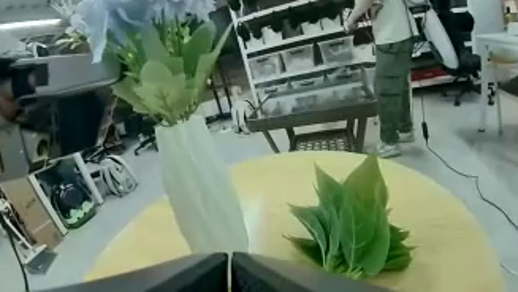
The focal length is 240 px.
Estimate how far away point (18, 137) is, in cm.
17.5
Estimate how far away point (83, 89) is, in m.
0.19
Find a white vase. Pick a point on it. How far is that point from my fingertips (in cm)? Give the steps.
Where the fingertips would meet: at (219, 249), depth: about 10.7 cm
White vase: at (197, 178), depth: about 21.0 cm
Ahead = object depth - fingertip depth = 21.0 - 10.7 = 10.3 cm
Right of the fingertips: about -2.6 cm
Down from the fingertips: about -1.6 cm
Distance = sqrt(ahead^2 + right^2 + down^2) = sqrt(10.3^2 + (-2.6)^2 + (-1.6)^2) = 10.7 cm
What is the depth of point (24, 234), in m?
1.70
